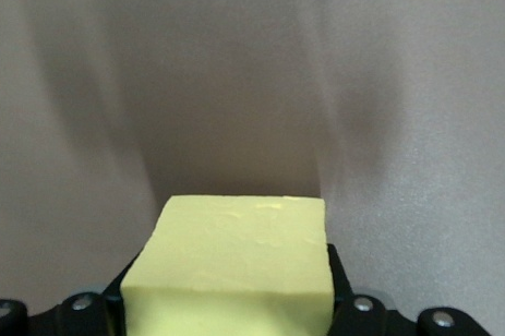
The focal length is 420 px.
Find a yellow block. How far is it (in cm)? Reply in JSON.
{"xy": [227, 289], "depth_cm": 11.7}
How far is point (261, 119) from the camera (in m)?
0.171
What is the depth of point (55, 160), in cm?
18.8
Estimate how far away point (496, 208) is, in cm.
16.6
